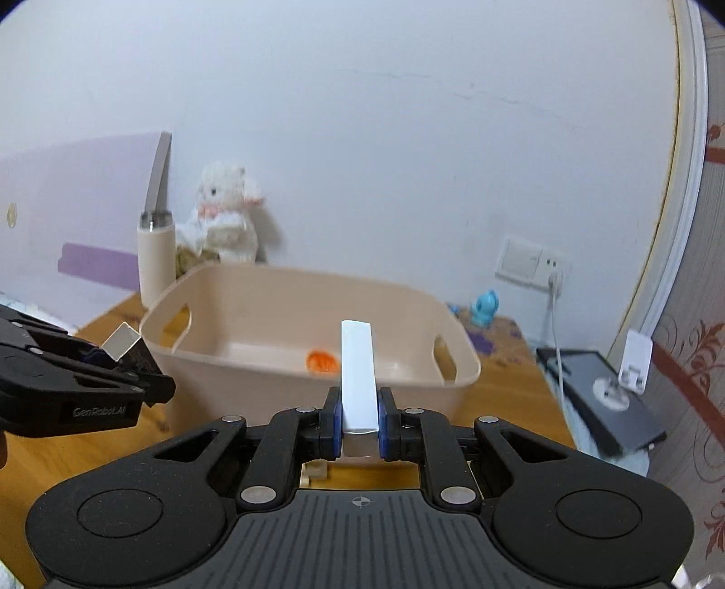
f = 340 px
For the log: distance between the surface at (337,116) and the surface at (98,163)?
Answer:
about 62.2 centimeters
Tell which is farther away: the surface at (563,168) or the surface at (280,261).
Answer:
the surface at (280,261)
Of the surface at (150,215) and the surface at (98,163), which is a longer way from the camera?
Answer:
the surface at (98,163)
